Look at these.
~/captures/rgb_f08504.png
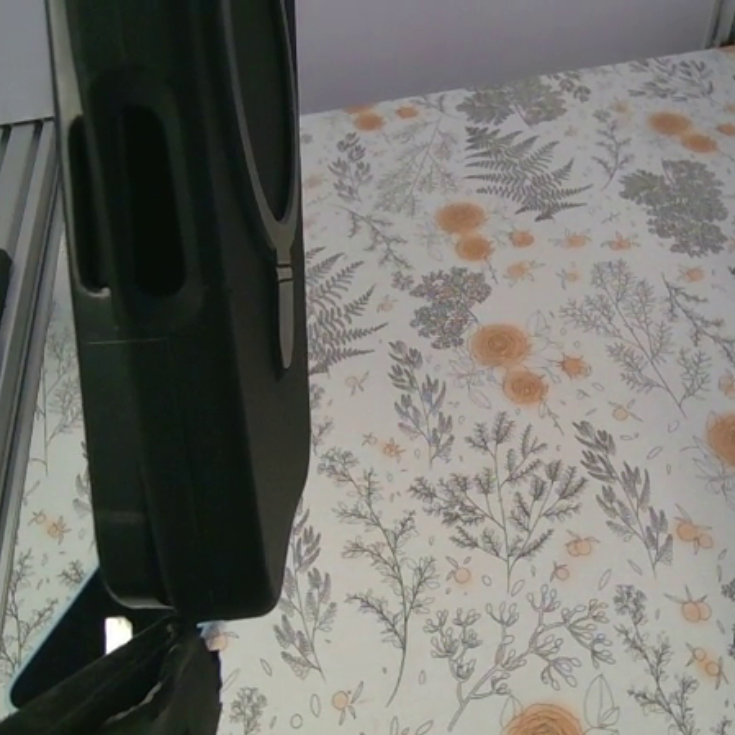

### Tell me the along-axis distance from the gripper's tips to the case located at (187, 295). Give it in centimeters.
The forward offset of the case located at (187, 295) from the gripper's fingertips along the tool axis is 0.5 cm.

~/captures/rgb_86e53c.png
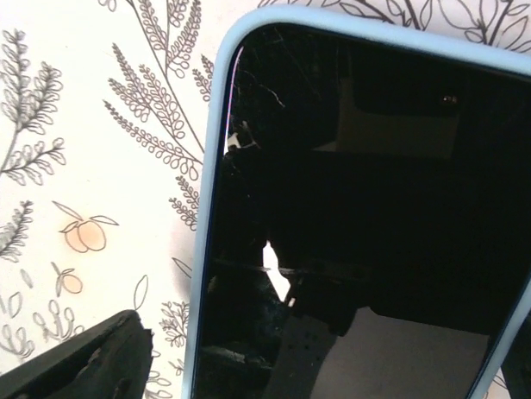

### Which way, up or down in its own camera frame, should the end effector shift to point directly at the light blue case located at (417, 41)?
In the camera picture, the vertical way to aim at the light blue case located at (417, 41) is up.

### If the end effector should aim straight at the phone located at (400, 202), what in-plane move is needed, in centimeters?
Pointing the fingers straight at the phone located at (400, 202) calls for a shift of 1.6 cm to the right and 3.5 cm up.

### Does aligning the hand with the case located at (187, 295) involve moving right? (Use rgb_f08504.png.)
No.

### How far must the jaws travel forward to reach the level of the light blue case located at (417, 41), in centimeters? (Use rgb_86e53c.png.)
The forward offset of the light blue case located at (417, 41) from the gripper's fingertips along the tool axis is 0.7 cm.

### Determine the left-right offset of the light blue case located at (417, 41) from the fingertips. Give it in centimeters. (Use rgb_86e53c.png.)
The side-to-side move that centers the gripper on the light blue case located at (417, 41) is 1.7 cm to the right.

